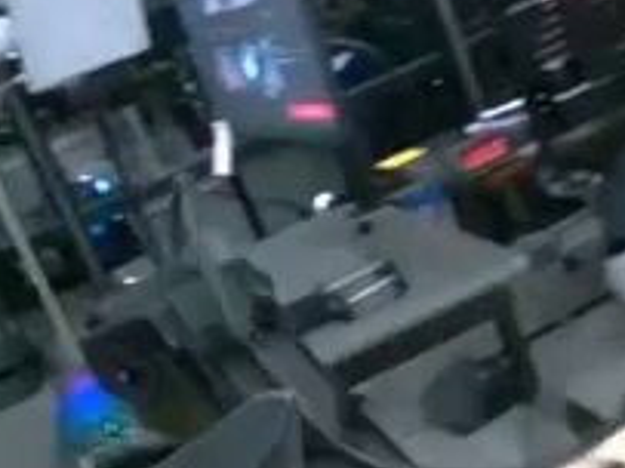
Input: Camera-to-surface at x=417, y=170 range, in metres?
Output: 2.83m
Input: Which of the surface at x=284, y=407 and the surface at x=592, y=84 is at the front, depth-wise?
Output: the surface at x=284, y=407
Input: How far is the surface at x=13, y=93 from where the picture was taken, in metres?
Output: 3.48m
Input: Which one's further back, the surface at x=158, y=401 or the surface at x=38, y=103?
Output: the surface at x=38, y=103
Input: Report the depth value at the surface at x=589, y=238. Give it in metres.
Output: 3.60m
